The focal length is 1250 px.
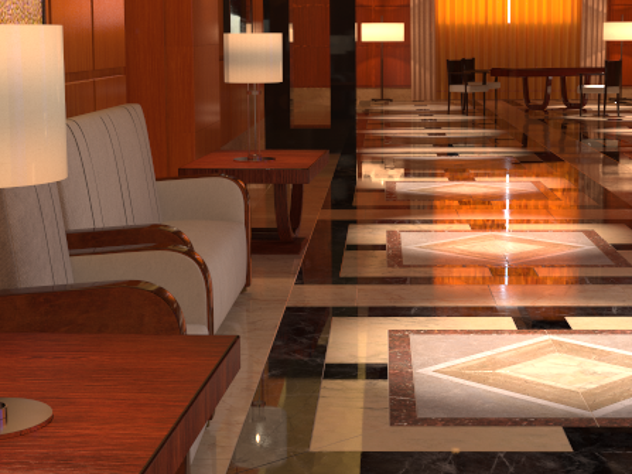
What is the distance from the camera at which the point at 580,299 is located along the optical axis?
5958 millimetres

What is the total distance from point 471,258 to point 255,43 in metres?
1.73

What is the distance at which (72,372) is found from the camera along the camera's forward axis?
2.72 meters

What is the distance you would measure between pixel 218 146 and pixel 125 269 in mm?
6011

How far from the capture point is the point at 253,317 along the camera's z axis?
565 cm

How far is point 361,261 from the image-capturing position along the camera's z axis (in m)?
7.04

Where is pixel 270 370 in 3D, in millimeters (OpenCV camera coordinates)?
(-170, 501, 4768)

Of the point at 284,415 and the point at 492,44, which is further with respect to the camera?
the point at 492,44

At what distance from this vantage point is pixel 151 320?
10.9ft

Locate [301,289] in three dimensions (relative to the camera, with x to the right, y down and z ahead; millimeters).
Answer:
(-69, 260, 6267)

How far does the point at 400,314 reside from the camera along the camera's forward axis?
18.6 ft

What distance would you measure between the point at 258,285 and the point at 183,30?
280 cm

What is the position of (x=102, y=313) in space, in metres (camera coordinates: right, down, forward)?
(-0.56, 0.20, 3.32)

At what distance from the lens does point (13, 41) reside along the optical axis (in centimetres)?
215

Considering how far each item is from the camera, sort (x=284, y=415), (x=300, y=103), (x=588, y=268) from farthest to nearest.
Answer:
(x=300, y=103) > (x=588, y=268) > (x=284, y=415)

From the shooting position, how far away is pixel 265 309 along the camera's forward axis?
5826 millimetres

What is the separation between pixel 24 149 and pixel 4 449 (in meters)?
0.52

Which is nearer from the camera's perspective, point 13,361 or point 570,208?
point 13,361

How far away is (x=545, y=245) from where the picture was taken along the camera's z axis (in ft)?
24.6

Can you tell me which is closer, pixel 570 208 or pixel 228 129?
pixel 570 208

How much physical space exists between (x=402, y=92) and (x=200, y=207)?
62.9ft

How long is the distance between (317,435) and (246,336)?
137 centimetres

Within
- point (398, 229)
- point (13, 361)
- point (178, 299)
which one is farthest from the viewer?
point (398, 229)
